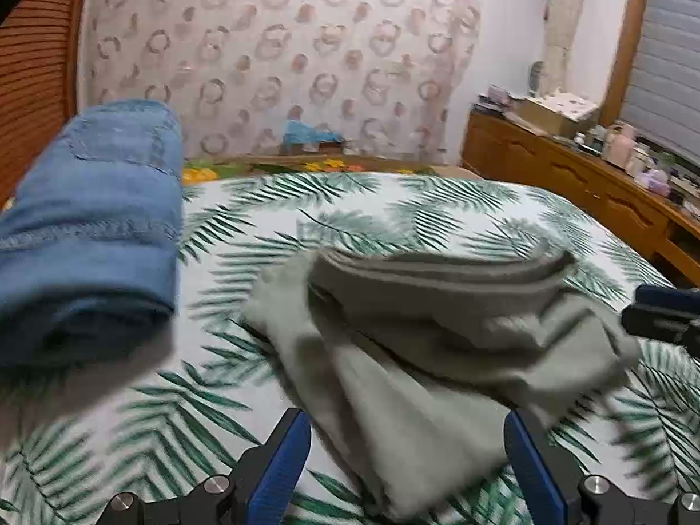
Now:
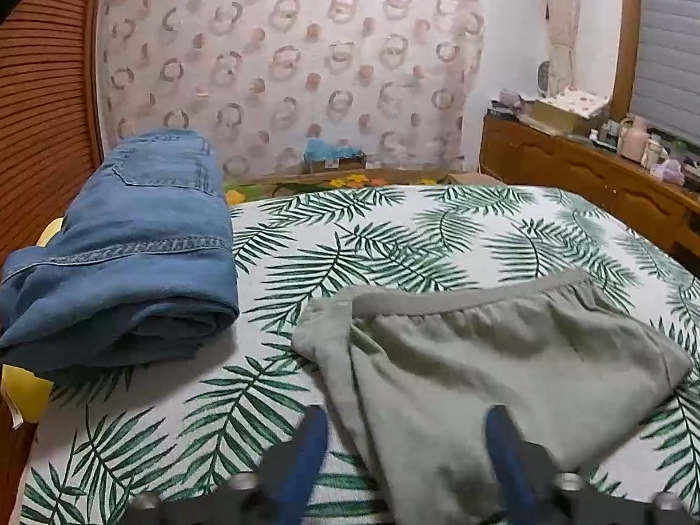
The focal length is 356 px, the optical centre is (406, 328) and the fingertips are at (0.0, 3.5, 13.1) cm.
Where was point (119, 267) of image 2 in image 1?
[50, 254]
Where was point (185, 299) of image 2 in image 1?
[114, 295]
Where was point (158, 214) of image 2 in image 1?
[103, 192]
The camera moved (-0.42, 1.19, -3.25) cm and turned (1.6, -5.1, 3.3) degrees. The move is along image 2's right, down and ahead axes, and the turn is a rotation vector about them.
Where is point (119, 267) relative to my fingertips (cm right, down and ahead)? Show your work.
Same point in image 1: (50, 254)
Lens distortion: too large to triangulate
Estimated depth ≈ 16.0 cm
Right of the camera ≈ -17.4 cm
Down from the camera ≈ -3.7 cm
From the fingertips = (right, down, depth) - fingertips = (-17.4, -3.7, 16.0) - (0.0, 3.5, 13.1) = (-17.4, -7.2, 2.9) cm
Between the fingers? no
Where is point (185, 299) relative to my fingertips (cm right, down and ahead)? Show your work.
Same point in image 1: (114, 295)
Lens distortion: large, but it mostly cancels out here
With the camera's turn undone = (114, 295) rotated by (-1.6, 5.1, -3.3) degrees = (163, 322)
Parallax in y = 322 - 299 = 23 px
Pixels from centre = 322 - 328 = -6 px
Depth = (focal length * move down - pixels from centre * move ahead) / parallax = (356 * 1.19 - (-6) * (-3.25)) / 23 = (423.64 - 19.5) / 23 = 404.14 / 23 = 17.6 cm
Right of the camera ≈ -12.8 cm
Down from the camera ≈ -1.7 cm
From the fingertips = (right, down, depth) - fingertips = (-12.8, -1.7, 17.6) - (0.0, 3.5, 13.1) = (-12.8, -5.2, 4.5) cm
Between the fingers? no
